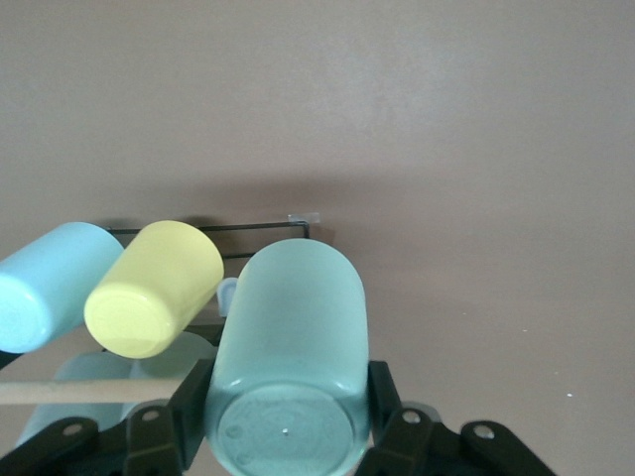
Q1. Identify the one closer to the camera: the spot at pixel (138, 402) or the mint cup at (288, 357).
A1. The mint cup at (288, 357).

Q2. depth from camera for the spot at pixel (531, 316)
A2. 0.404 m.

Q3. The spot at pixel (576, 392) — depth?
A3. 0.428 m.

